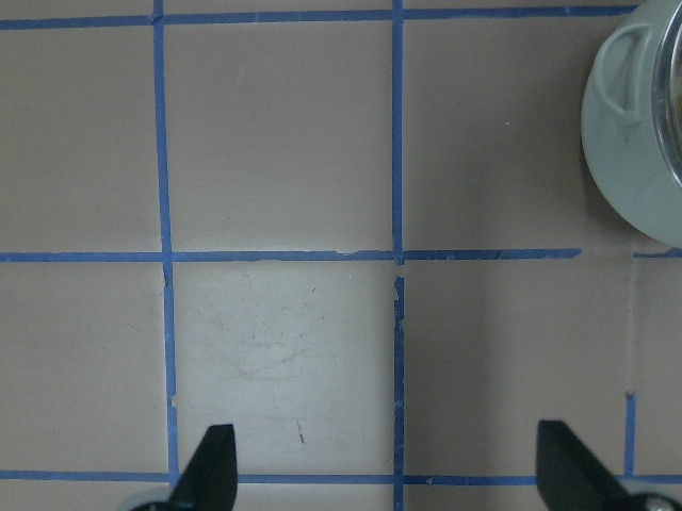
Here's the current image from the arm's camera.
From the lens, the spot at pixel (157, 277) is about 52cm away.
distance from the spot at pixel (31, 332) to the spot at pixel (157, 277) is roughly 15cm
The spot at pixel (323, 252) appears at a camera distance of 51cm.
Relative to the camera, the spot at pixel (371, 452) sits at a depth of 52cm.
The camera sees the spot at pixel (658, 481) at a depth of 52cm.
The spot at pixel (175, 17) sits 49cm from the camera.
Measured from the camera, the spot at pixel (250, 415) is 52cm away.
